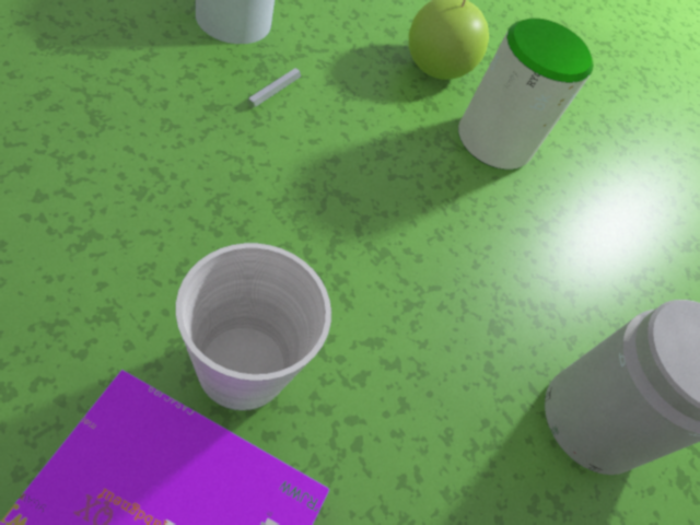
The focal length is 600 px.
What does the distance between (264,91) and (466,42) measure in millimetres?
187

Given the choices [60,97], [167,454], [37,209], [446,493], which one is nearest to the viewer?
[167,454]

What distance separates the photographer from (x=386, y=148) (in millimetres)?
527

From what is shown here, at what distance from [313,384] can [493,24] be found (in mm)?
476

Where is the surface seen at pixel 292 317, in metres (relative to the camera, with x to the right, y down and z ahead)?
(-0.036, 0.034, 0.373)

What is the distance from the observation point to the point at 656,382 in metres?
0.32

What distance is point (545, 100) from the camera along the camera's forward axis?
0.47 m

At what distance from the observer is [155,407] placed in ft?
1.09

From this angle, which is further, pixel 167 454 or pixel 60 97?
pixel 60 97

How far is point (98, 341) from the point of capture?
1.238 ft

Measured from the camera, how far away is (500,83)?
48.4cm

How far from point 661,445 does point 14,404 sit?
37.4cm

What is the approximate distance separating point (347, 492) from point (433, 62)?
0.39 meters

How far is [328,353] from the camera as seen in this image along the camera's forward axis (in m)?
0.41

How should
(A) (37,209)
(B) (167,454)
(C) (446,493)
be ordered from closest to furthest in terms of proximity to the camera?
(B) (167,454)
(C) (446,493)
(A) (37,209)

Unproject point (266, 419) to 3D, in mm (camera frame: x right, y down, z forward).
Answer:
(-52, 98, 375)

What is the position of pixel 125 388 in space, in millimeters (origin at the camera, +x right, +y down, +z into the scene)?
(-125, 70, 334)

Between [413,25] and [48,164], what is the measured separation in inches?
13.34

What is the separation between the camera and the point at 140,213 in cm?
43.4

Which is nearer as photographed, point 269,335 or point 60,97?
point 269,335

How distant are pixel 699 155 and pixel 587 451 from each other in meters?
0.39

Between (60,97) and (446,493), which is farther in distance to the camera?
(60,97)

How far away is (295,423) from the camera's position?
37.8cm
